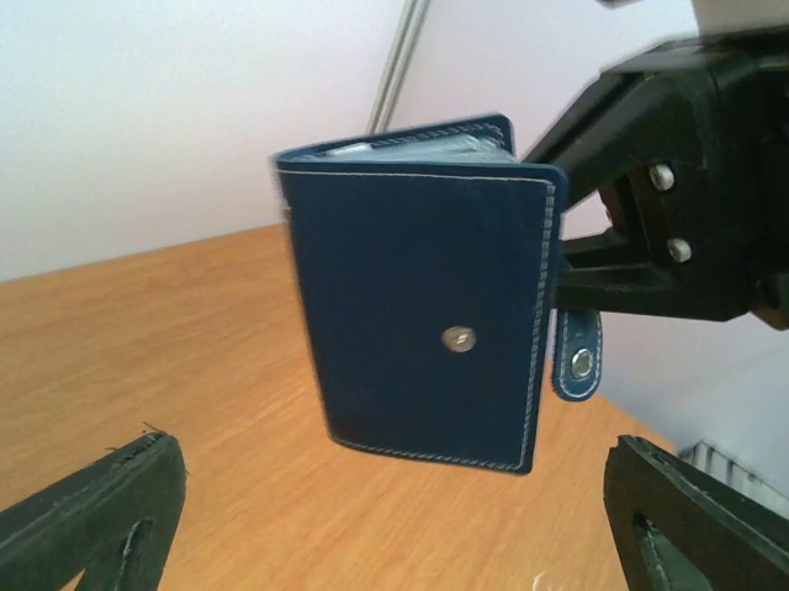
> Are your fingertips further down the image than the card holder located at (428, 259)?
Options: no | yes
yes
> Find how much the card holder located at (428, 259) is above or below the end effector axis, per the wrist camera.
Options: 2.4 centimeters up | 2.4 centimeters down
2.4 centimeters up
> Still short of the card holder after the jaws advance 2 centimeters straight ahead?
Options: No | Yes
Yes
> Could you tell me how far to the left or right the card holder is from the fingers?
0.9 centimeters right
